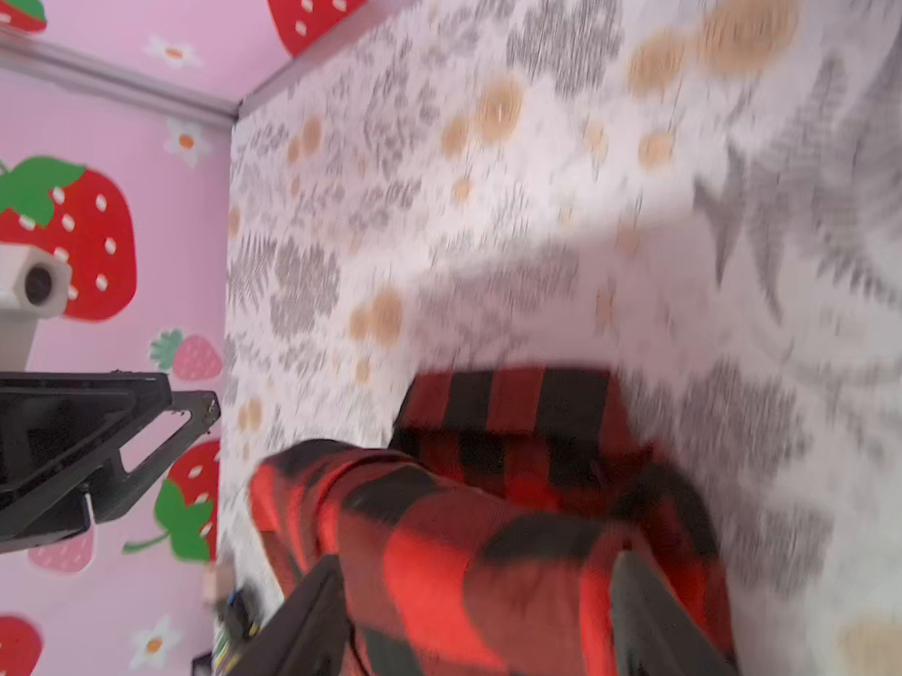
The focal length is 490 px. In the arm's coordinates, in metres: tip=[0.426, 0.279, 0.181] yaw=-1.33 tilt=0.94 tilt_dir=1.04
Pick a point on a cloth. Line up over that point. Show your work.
Cloth: pixel (440, 536)
Where the gripper would land: (738, 468)
Offset right in the picture: about -0.065 m
Offset up in the picture: about -0.015 m
Picture right, in the arm's axes = (cos(yaw), sin(yaw)) = (cos(-1.33), sin(-1.33)) = (0.238, -0.971)
Picture up, in the arm's axes = (-sin(yaw), cos(yaw)) = (0.971, 0.238)
Move = offset right * picture right + offset up * picture up = -0.065 * (0.238, -0.971) + (-0.015) * (0.971, 0.238) = (-0.030, 0.060) m
Target = tip + move = (0.426, 0.279) + (-0.030, 0.060) = (0.396, 0.339) m
Distance to move = sqrt((-0.030)^2 + 0.060^2) = 0.067 m
Lined up before the move (within 0.02 m)? 0.067 >= 0.02, so no
